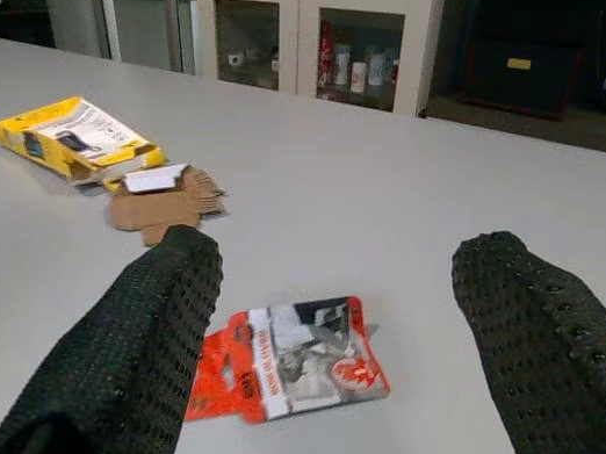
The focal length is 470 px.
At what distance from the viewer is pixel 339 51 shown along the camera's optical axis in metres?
1.238

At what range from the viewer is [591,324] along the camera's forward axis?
6.8 cm

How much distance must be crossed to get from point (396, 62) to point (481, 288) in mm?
1186

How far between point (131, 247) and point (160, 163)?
159mm

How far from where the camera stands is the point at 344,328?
0.287 metres

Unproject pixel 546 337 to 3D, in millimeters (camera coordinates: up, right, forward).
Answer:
(-17, 37, 70)

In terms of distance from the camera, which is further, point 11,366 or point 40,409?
point 11,366

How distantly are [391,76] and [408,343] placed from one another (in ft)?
3.370

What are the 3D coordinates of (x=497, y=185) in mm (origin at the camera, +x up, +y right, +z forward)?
(44, 202, 478)

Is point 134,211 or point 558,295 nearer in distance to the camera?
point 558,295

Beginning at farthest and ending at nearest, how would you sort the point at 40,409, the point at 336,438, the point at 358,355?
the point at 358,355 → the point at 336,438 → the point at 40,409

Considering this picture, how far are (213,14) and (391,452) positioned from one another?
1.378m

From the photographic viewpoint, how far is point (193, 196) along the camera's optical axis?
0.422 m

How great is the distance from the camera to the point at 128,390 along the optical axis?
0.060m

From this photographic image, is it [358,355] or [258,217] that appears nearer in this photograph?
[358,355]

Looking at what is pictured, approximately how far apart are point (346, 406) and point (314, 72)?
111.9cm

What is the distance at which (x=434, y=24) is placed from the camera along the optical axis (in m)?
1.089

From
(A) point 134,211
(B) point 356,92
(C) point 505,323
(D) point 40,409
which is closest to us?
(D) point 40,409

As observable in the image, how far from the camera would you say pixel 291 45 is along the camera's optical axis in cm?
125.1

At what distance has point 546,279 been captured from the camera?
7.7cm

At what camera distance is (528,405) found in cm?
7.6

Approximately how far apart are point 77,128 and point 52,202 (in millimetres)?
144

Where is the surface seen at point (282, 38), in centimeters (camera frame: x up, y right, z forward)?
(52.2, -5.7, 125.9)
